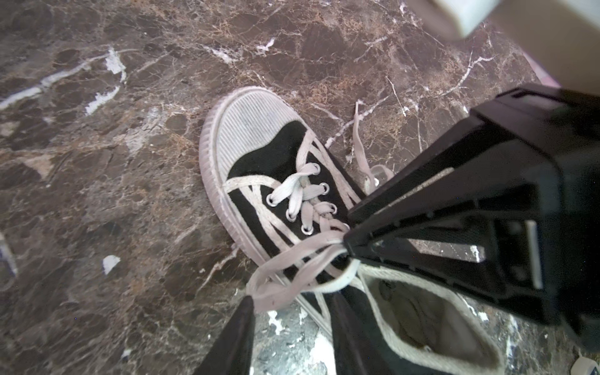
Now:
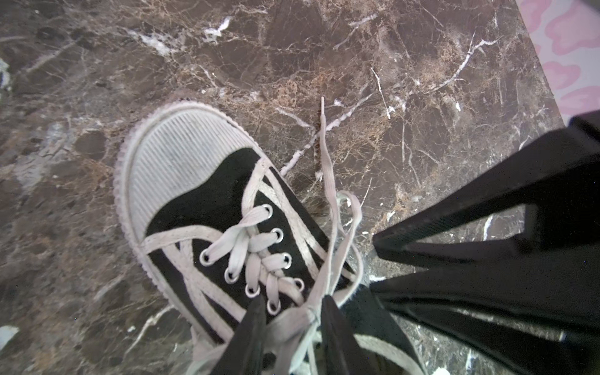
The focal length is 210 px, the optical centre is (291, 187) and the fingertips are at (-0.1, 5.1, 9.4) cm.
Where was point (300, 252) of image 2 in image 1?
[344, 203]
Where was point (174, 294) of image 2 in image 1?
[247, 226]
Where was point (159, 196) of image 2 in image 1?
[238, 150]
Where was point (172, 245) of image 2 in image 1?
[247, 187]
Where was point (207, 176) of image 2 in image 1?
[271, 139]
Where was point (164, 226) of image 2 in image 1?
[240, 173]
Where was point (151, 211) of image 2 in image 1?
[232, 159]
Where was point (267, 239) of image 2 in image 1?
[318, 189]
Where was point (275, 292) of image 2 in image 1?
[327, 227]
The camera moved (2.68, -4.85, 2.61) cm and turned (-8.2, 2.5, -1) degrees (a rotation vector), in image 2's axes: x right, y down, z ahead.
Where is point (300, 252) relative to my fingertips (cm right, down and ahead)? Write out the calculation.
Same point in image 1: (344, 203)
Lens distortion: small
Without the rotation = (344, 203) rotated by (8.2, -2.5, 1) degrees = (334, 174)
Shift in y = 174 - 252 = -78 px
Pixels from centre = 174 - 187 = -13 px
Depth = (focal length * move down - pixels from centre * move ahead) / shift = (210 * (-4.85) - (-13) * 2.61) / (-78) = (-1018.5 - (-33.93)) / (-78) = -984.57 / (-78) = 12.6 cm
Right of the camera ~ 0.5 cm
Down from the camera ~ 3.7 cm
From the fingertips = (right, down, depth) - fingertips = (0.5, 3.7, 12.6) - (-0.1, 5.1, 9.4) = (0.6, -1.4, 3.2) cm
Between the fingers? no
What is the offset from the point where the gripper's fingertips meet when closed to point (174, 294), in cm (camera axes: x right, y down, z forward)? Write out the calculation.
Same point in image 1: (247, 226)
Lens distortion: small
Without the rotation = (247, 226) rotated by (8.2, -2.5, 1) degrees = (238, 195)
Shift in y = 195 - 294 = -99 px
Pixels from centre = 195 - 187 = 8 px
Depth = (focal length * move down - pixels from centre * move ahead) / shift = (210 * (-4.85) - 8 * 2.61) / (-99) = (-1018.5 - 20.88) / (-99) = -1039.38 / (-99) = 10.5 cm
Right of the camera ~ -5.8 cm
Down from the camera ~ 5.0 cm
From the fingertips = (right, down, depth) - fingertips = (-5.8, 5.0, 10.5) - (-0.1, 5.1, 9.4) = (-5.7, -0.1, 1.1) cm
Between the fingers? no
